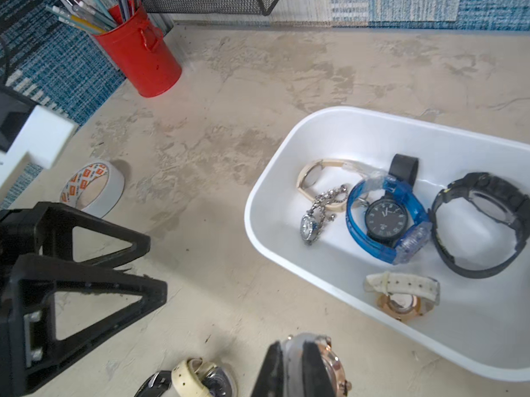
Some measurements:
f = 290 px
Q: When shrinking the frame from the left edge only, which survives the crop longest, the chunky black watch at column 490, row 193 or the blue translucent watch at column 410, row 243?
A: the chunky black watch
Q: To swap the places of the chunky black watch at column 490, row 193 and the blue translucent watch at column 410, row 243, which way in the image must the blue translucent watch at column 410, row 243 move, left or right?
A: right
